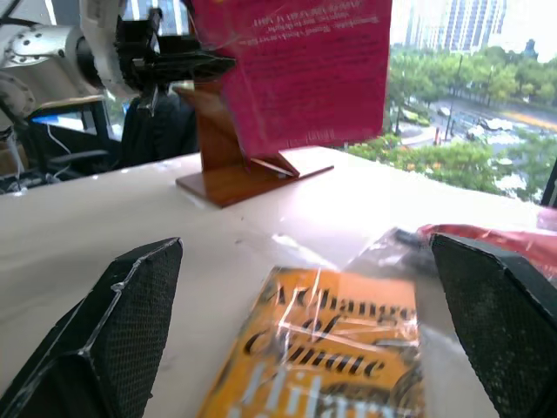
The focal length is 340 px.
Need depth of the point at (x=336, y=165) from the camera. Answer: Approximately 69.6 cm.
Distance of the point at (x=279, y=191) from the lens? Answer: Approximately 59.5 cm.
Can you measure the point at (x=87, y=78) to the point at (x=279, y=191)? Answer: Approximately 34.4 cm.
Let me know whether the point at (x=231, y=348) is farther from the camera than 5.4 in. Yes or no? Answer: Yes.
